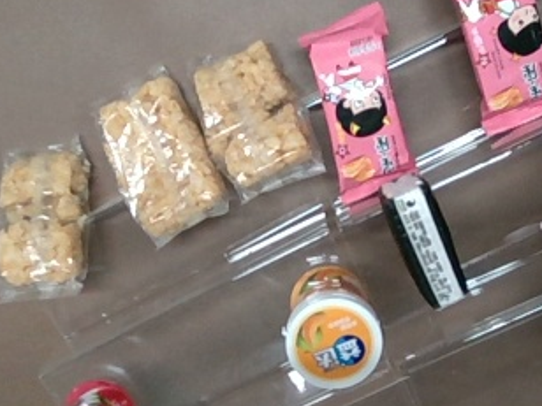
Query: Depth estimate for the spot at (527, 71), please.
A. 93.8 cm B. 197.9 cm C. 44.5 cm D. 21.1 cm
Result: C.
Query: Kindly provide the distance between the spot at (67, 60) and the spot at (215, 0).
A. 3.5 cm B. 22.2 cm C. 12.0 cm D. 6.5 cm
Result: C.
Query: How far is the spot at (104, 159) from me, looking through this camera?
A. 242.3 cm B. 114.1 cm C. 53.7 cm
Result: C.
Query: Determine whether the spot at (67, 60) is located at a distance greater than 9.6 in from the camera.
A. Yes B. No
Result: A.
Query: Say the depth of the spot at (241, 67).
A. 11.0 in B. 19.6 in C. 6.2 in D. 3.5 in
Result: B.
